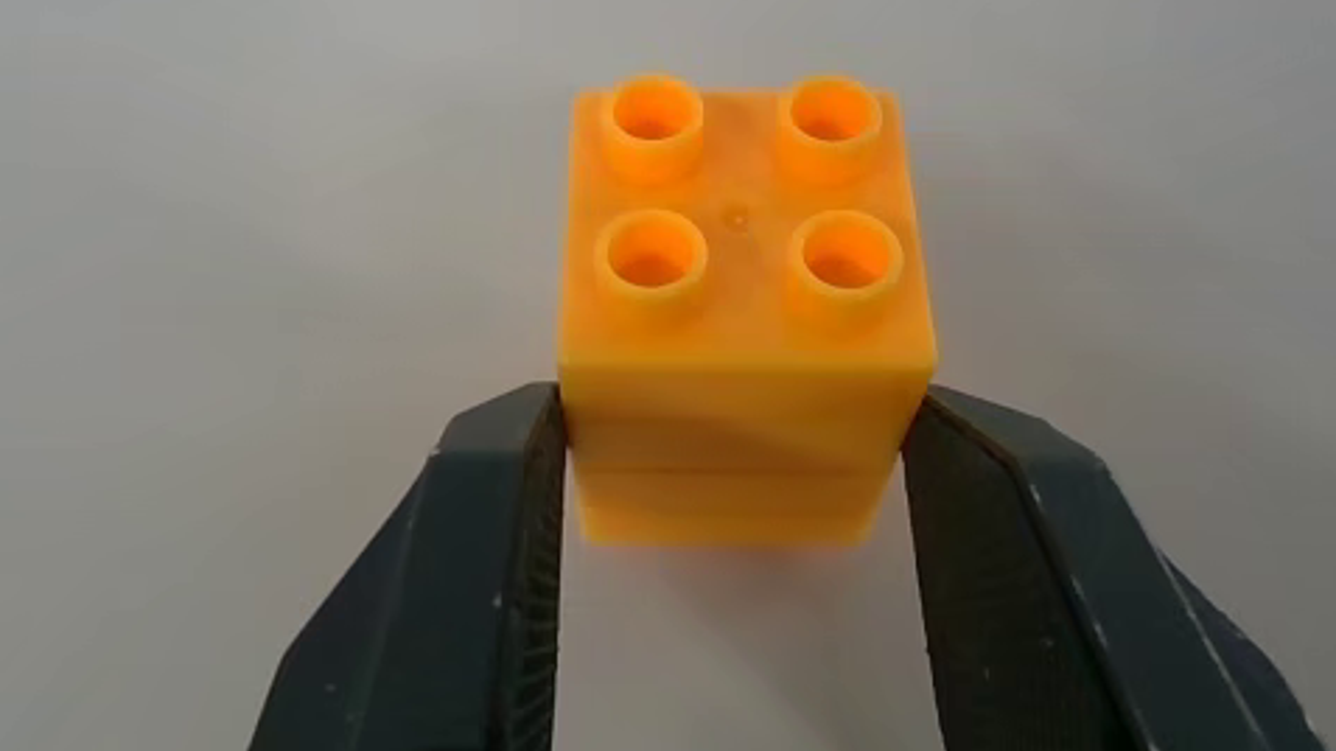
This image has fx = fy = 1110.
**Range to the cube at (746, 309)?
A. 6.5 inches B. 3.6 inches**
B. 3.6 inches

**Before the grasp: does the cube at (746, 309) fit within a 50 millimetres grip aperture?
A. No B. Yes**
B. Yes

